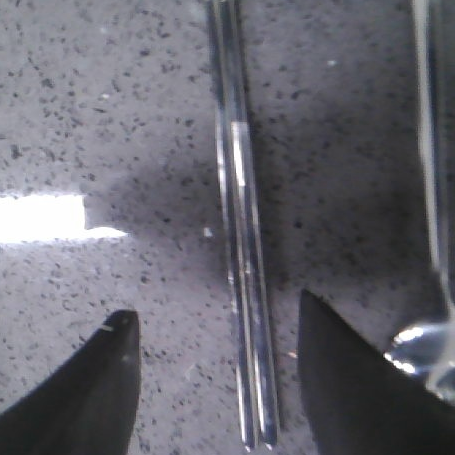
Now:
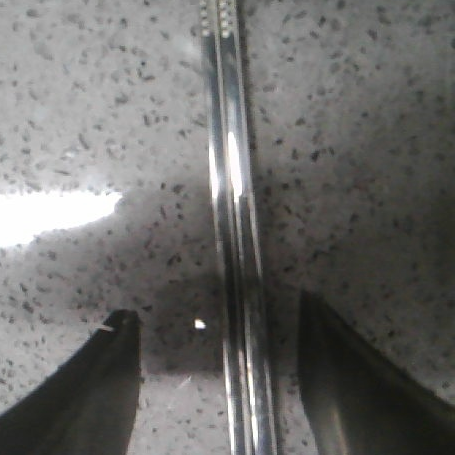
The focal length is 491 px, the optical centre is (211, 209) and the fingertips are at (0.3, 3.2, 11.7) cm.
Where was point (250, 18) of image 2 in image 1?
out of view
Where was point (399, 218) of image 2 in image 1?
[361, 145]
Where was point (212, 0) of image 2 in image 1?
out of view
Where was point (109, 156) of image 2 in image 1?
[135, 97]
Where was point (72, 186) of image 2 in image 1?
[107, 121]
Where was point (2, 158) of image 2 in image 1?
[53, 99]
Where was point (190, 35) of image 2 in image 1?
[196, 1]
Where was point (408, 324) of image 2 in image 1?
[371, 230]
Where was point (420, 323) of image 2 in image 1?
[381, 230]
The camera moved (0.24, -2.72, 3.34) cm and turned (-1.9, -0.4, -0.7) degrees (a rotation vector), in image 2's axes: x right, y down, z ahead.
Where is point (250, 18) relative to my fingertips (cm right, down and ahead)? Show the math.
Same point in image 1: out of view, so can't triangulate
Depth by eye ≈ 11.2 cm
Right of the camera = (x − centre x) × depth ÷ focal length = (250 − 211) × 11.2 ÷ 491 = 0.9 cm
Down from the camera = (y − centre y) × depth ÷ focal length = (18 − 209) × 11.2 ÷ 491 = -4.4 cm
From the fingertips = (right, down, depth) − fingertips = (0.9, -4.4, 11.2) − (0.3, 3.2, 11.7) = (0.6, -7.6, -0.5) cm
Would the fingertips close on that exact spot? no
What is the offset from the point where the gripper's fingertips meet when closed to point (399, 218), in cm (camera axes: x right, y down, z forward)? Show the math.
Same point in image 1: (361, 145)
Lens distortion: small
Corrected for the turn = (361, 145) rotated by (1.9, 0.4, 0.7) degrees = (366, 130)
Disparity in y = 130 − 218 = -88 px
Pixels from centre = 130 − 209 = -79 px
Depth = (focal length × move down − pixels from centre × move ahead) ÷ disparity = (491 × (-2.72) − (-79) × 3.34) ÷ (-88) = (-1335.52 − (-263.86)) ÷ (-88) = -1071.66 ÷ (-88) = 12.2 cm
Right of the camera = (x − centre x) × depth ÷ focal length = (399 − 211) × 12.2 ÷ 491 = 4.7 cm
Down from the camera = (y − centre y) × depth ÷ focal length = (218 − 209) × 12.2 ÷ 491 = 0.2 cm
From the fingertips = (right, down, depth) − fingertips = (4.7, 0.2, 12.2) − (0.3, 3.2, 11.7) = (4.4, -3.0, 0.5) cm
Would the fingertips close on that exact spot? no
